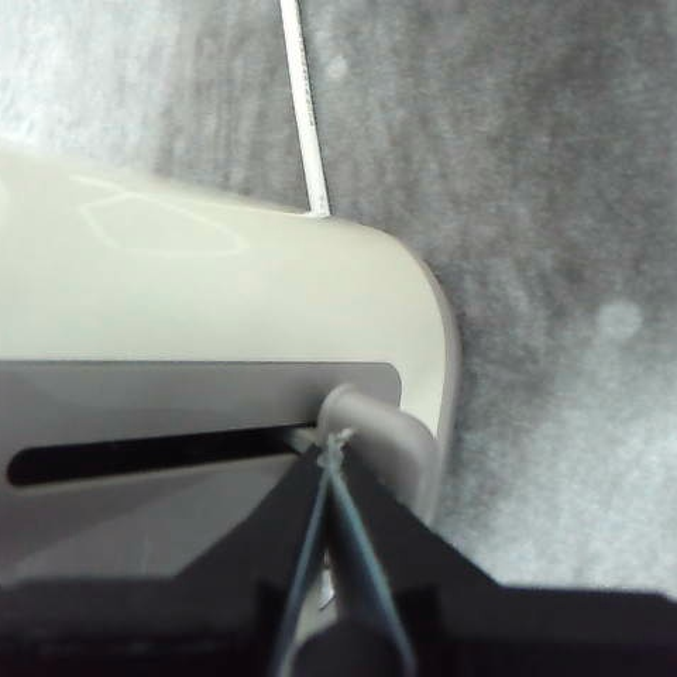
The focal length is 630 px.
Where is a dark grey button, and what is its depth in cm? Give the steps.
Position in the image: (371, 425)
Edges: (326, 397), (439, 483)
Span in pixels = sqrt((439 - 326)**2 + (483 - 397)**2) = 142 px
Real span ~ 3.1 cm
Depth = focal length * real span / span in pixels = 630 * 3.1 / 142 = 13.8 cm
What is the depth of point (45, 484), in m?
0.10
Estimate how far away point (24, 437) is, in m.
0.10
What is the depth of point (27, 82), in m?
0.44
